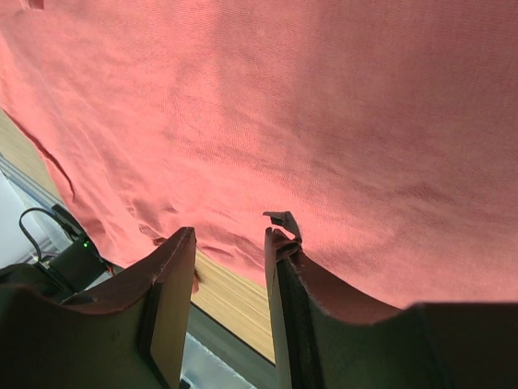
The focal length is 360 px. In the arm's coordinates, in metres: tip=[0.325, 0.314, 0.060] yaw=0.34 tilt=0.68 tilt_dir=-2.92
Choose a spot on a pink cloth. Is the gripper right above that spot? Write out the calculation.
Pink cloth: at (354, 100)
Where the gripper would land: (281, 182)
Error right in the picture ≈ 0.024 m
Error up in the picture ≈ 0.053 m
Picture right, in the arm's axes = (cos(yaw), sin(yaw)) = (cos(0.34), sin(0.34)) = (0.943, 0.333)
Picture up, in the arm's axes = (-sin(yaw), cos(yaw)) = (-0.333, 0.943)
Move = error right * picture right + error up * picture up = 0.024 * (0.943, 0.333) + 0.053 * (-0.333, 0.943) = (0.005, 0.058) m
New position = tip + move = (0.325, 0.314) + (0.005, 0.058) = (0.330, 0.372) m
Length of the move = sqrt(0.005^2 + 0.058^2) = 0.058 m
Lined up (within 0.02 m)? 0.058 >= 0.02, so no
